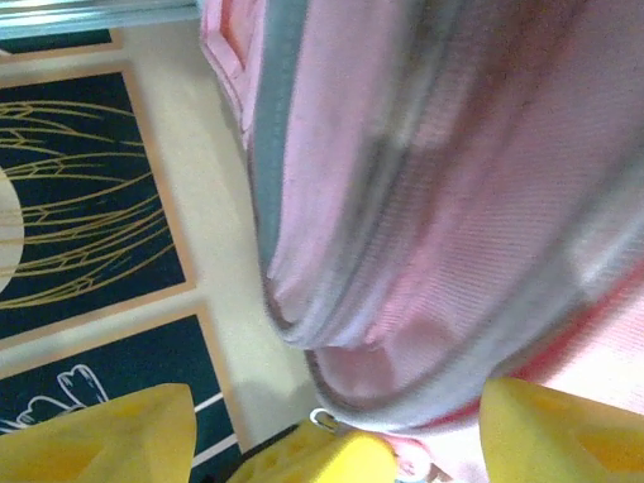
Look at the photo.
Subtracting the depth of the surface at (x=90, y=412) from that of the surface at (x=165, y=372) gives 540 mm.
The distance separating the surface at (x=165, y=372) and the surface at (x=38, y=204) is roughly 260 mm.
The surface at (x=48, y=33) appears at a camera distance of 656 mm.
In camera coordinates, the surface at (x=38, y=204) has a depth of 614 mm.
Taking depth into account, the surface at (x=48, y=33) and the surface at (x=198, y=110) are 217 mm apart.
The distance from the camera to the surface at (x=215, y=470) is 615 mm.
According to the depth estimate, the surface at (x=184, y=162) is 681 mm from the camera.
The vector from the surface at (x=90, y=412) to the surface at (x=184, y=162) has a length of 635 mm.
